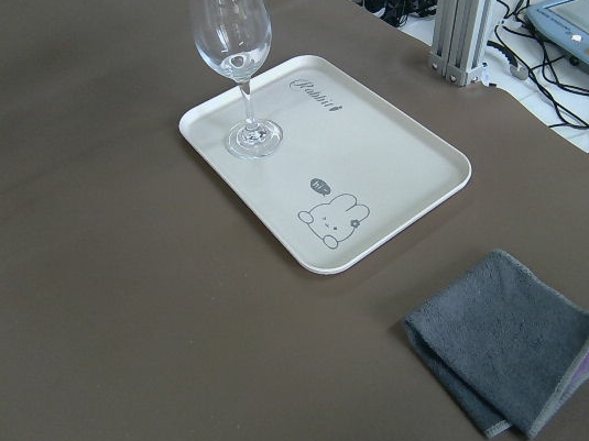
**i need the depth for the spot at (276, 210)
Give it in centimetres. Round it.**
54 cm

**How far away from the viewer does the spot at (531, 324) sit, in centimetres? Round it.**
42 cm

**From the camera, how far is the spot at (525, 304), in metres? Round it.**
0.44 m

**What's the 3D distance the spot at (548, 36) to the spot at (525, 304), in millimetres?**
568 mm

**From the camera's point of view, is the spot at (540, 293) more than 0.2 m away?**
yep

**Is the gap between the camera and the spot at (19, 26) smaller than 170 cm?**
yep

